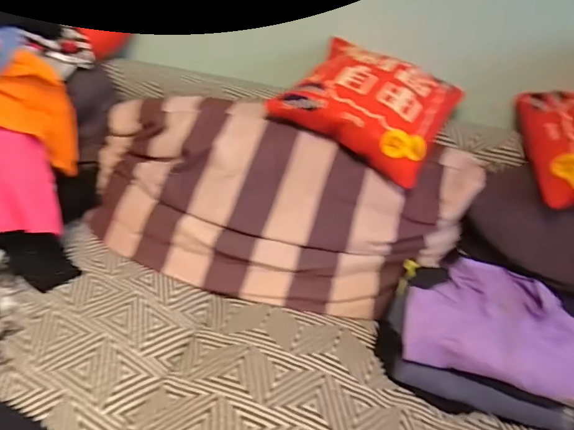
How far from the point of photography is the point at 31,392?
66.2cm

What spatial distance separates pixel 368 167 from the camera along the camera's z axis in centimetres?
84.4

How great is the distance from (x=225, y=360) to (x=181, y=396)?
0.306 feet

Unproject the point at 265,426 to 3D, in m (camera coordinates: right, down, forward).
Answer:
(-0.033, 0.330, 0.642)

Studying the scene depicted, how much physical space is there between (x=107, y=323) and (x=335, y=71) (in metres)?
0.673

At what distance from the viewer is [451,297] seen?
0.749 metres

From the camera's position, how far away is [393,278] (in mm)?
864

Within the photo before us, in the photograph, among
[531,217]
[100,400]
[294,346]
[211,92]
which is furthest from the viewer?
[211,92]

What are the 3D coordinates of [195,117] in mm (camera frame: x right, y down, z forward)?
(-207, -219, 930)

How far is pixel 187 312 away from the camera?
0.845m

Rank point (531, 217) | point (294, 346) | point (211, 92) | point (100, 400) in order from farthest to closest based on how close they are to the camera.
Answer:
point (211, 92)
point (531, 217)
point (294, 346)
point (100, 400)

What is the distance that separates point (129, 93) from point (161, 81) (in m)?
0.094

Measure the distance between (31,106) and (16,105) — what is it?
33 millimetres

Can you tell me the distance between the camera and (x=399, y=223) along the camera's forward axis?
34.19 inches

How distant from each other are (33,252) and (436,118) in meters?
0.913

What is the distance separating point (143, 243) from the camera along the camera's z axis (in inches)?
36.03

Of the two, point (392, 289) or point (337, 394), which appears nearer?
point (337, 394)

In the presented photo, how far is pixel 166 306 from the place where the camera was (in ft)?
2.757

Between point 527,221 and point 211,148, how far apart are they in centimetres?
69.1

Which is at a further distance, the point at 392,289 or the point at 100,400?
the point at 392,289

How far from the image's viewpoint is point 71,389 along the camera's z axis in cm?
67.5

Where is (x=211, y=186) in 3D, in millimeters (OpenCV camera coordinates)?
(-160, -61, 873)

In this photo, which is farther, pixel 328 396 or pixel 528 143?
pixel 528 143
